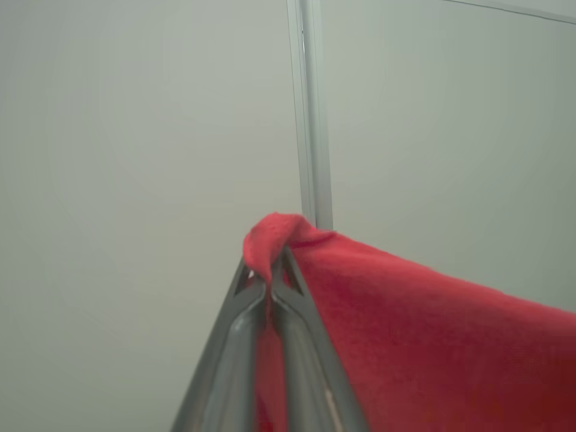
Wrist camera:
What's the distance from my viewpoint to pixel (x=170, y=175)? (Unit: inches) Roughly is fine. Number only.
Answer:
20
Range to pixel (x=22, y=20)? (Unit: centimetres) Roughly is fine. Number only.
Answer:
43
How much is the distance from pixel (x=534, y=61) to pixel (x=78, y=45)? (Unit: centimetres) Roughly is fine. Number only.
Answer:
106
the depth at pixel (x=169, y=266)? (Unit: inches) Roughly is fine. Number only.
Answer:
21
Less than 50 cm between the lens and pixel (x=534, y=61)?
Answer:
No.
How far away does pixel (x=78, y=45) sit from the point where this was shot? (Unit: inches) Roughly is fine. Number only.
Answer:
18
